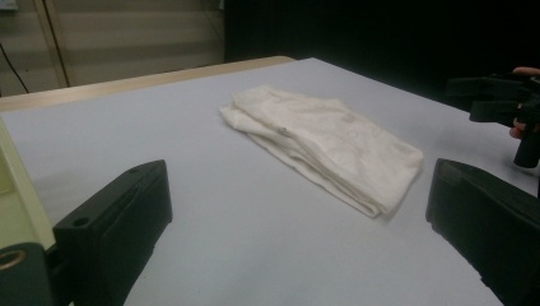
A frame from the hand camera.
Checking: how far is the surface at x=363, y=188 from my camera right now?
11.3 in

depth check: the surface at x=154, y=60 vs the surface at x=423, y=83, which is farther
The surface at x=154, y=60

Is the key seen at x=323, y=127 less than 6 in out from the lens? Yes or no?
Not visible

